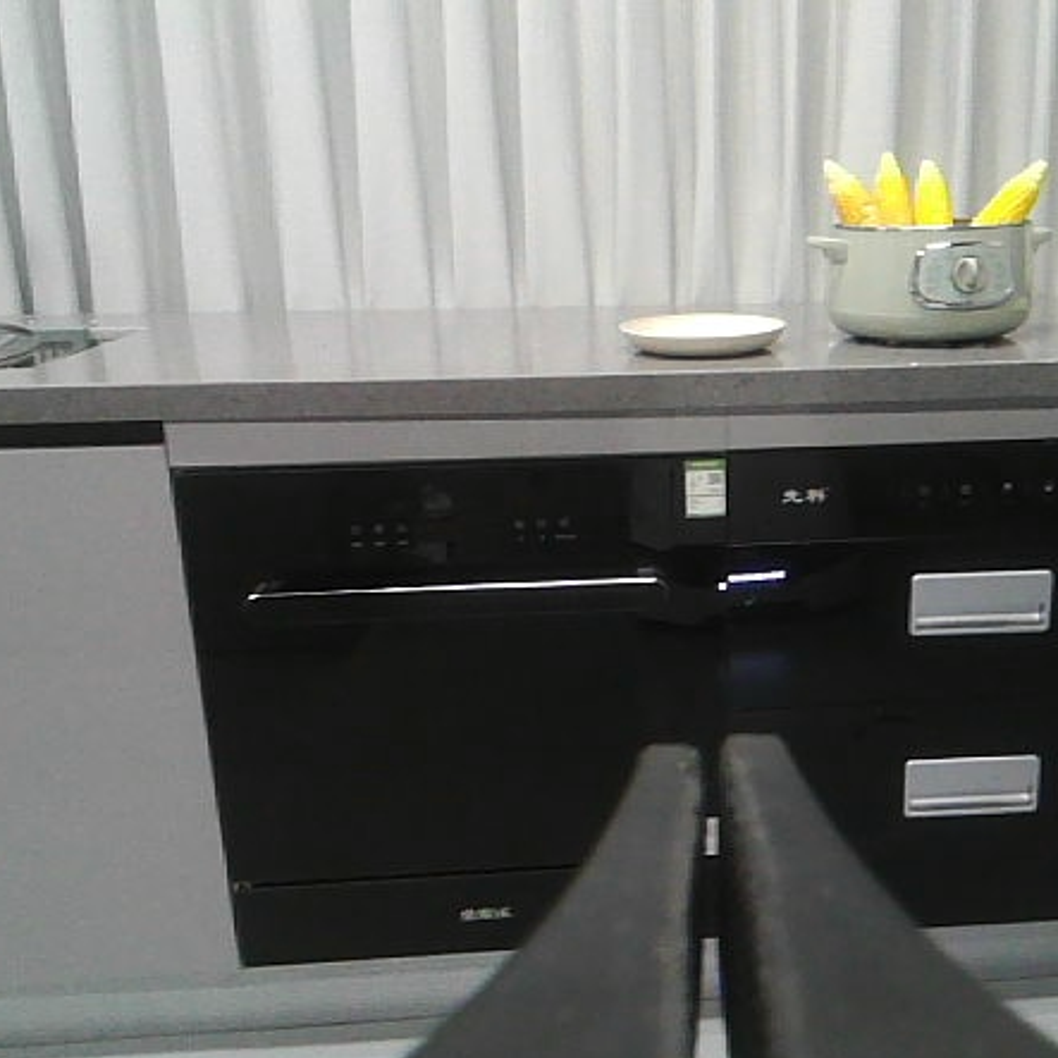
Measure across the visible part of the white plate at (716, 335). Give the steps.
Actual span ≈ 17.7 cm
Edges: (624, 335), (782, 335)
Span in the image = 782 - 624 = 158 px
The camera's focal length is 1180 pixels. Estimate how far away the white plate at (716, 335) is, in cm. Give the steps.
Distance = focal length · actual span / span in the image = 1180 · 17.7 / 158 = 132.2 cm
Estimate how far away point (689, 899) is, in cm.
8.6
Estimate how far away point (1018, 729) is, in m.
1.397
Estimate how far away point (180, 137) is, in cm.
173.9
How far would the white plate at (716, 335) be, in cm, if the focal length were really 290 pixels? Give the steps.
Distance = focal length · actual span / span in the image = 290 · 17.7 / 158 = 32.5 cm
